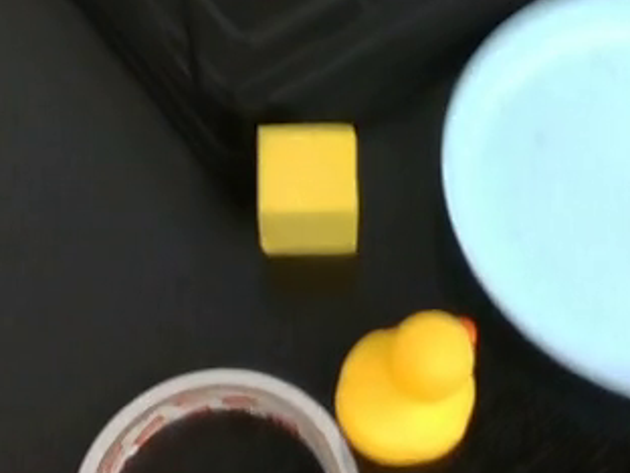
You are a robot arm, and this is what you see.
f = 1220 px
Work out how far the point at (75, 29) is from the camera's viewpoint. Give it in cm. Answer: 53 centimetres
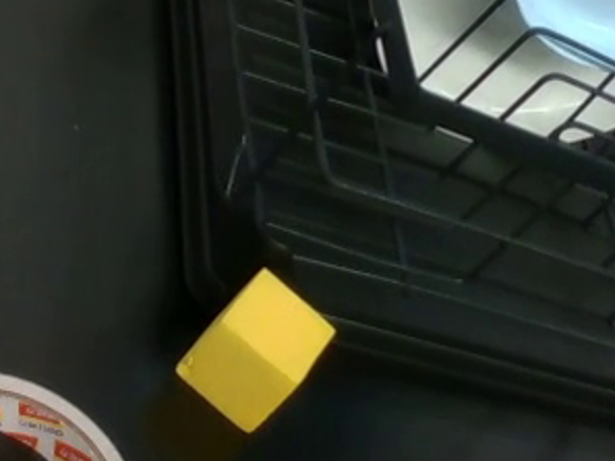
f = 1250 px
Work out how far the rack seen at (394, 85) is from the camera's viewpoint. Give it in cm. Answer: 42 centimetres
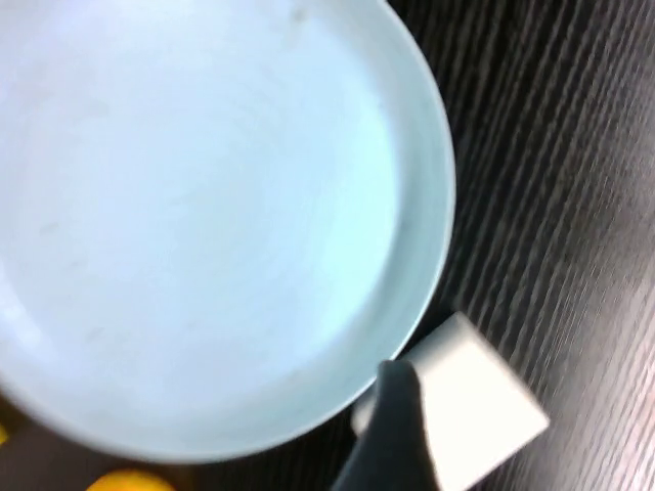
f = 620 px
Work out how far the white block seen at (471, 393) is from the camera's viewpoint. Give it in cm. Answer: 22 centimetres
